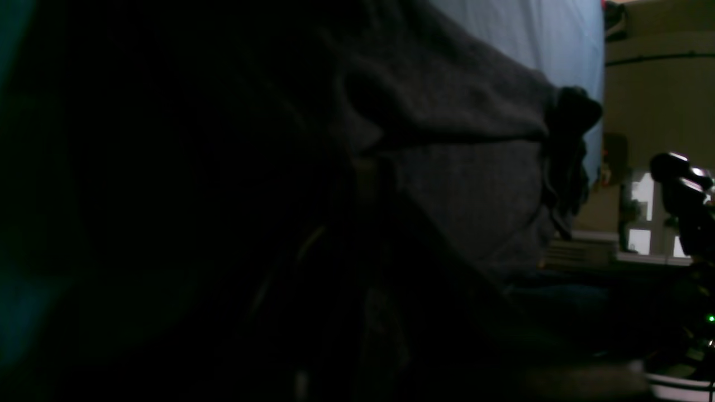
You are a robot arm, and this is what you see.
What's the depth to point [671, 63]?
It's 1.110 meters away.
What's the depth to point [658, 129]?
It's 1.162 meters away.
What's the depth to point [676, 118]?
It's 1.125 meters away.
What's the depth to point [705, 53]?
It's 1.056 meters away.
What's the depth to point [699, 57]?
It's 1.067 meters away.
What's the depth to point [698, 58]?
It's 1.067 meters away.
